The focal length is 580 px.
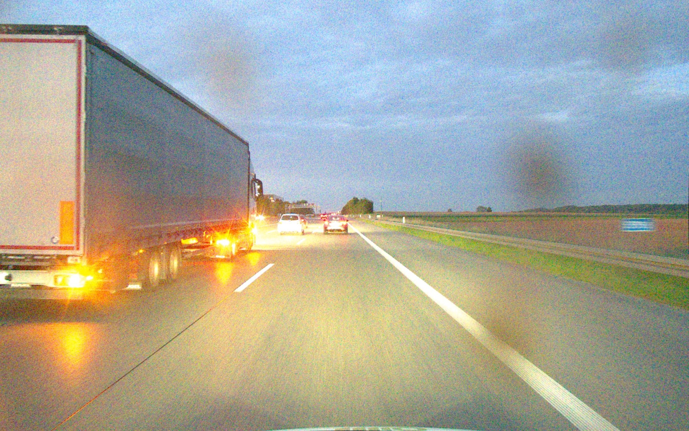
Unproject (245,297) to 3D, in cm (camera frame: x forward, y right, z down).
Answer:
(1072, -194, 151)

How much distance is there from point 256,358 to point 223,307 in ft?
11.1

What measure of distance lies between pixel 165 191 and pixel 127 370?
6.33 meters

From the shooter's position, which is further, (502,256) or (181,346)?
(502,256)

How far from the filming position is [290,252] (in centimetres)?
2304

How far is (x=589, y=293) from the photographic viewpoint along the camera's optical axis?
37.6 feet

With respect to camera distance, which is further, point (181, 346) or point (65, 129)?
point (65, 129)

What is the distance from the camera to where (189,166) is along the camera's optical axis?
43.5 feet

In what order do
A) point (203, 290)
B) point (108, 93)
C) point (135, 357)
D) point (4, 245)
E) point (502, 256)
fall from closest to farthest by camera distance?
1. point (135, 357)
2. point (4, 245)
3. point (108, 93)
4. point (203, 290)
5. point (502, 256)

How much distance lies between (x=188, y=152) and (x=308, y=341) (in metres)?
7.50

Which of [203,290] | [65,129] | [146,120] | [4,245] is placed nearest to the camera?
[4,245]

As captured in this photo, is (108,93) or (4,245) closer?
(4,245)

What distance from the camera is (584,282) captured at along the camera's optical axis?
13.4 meters

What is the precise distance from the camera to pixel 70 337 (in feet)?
23.2

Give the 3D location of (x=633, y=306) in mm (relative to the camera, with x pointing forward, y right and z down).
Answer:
(9837, 4808, 1537)

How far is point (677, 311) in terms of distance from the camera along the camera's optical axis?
9.32 metres

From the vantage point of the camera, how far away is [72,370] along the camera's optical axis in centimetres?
562

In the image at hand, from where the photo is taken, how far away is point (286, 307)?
9.54 m

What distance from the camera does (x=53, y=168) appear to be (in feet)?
22.2

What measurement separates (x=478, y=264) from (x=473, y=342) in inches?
440

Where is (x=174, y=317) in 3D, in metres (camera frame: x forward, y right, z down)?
(8.51, -2.58, 1.47)

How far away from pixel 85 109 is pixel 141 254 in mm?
3195

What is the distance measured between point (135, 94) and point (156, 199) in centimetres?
207
